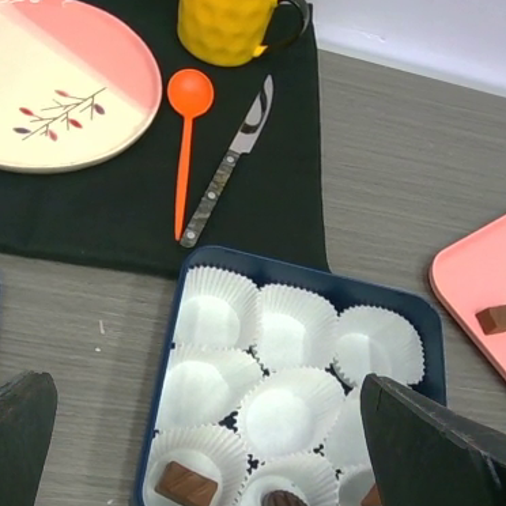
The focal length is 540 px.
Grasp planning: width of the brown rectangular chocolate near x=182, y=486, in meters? 0.021 meters wide.
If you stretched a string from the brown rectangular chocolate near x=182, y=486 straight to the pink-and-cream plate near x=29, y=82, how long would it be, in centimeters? About 35.0 centimeters apart.
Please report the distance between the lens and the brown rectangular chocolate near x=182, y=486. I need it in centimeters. It's roughly 32.3 centimeters from the lens.
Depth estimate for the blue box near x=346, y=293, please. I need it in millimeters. Its depth is about 384 millimeters.
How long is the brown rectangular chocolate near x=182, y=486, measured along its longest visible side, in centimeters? I make the brown rectangular chocolate near x=182, y=486 about 3.4 centimeters.
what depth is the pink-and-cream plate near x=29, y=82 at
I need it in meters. I'd say 0.442 meters.
